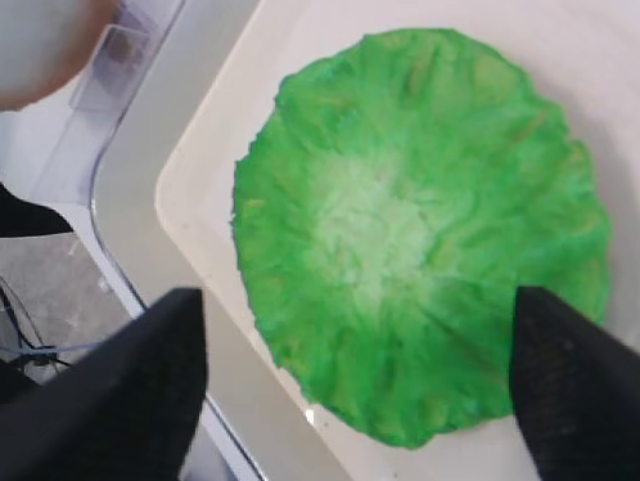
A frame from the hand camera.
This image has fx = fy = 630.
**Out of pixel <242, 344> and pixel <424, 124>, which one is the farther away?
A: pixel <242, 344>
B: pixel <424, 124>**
A

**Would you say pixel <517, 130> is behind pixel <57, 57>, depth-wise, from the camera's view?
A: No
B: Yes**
A

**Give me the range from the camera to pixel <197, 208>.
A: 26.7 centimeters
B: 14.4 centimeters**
A

